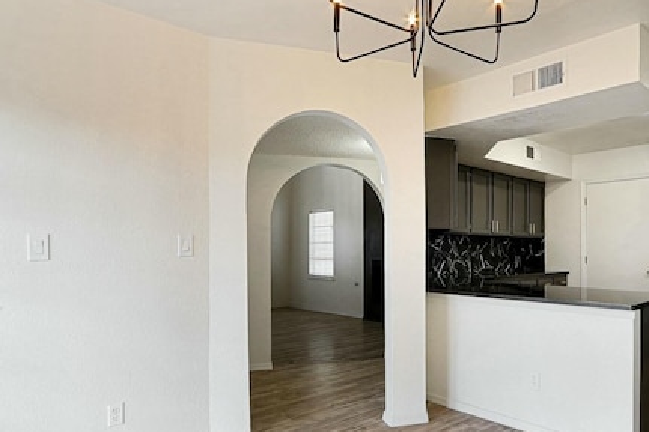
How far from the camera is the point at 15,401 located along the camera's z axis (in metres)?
2.46

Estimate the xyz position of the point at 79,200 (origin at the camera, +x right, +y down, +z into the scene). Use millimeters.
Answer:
(-1270, -69, 2687)

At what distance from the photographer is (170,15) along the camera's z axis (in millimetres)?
2908

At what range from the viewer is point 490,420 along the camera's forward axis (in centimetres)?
328

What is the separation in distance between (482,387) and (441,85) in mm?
2388

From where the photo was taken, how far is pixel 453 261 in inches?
200

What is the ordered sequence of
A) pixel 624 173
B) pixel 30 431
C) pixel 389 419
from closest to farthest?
1. pixel 30 431
2. pixel 389 419
3. pixel 624 173

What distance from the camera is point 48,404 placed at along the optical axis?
2.54 meters

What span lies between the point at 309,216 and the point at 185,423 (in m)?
7.32

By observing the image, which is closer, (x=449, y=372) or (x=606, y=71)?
(x=606, y=71)

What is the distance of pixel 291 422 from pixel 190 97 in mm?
2332

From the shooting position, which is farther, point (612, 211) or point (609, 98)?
point (612, 211)

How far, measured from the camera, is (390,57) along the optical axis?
337 centimetres

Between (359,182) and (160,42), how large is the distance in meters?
6.18

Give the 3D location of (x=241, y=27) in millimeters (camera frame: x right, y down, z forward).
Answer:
(-475, -1116, 2993)

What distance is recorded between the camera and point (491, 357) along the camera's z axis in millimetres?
3355

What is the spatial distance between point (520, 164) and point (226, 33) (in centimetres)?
354

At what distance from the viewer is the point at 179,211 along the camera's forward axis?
299cm

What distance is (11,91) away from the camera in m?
2.55

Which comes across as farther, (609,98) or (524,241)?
(524,241)

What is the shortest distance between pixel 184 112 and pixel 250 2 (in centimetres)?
77

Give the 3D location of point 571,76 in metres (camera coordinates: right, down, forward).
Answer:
(1.56, -0.88, 2.87)

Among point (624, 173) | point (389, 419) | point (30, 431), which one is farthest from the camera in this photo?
point (624, 173)
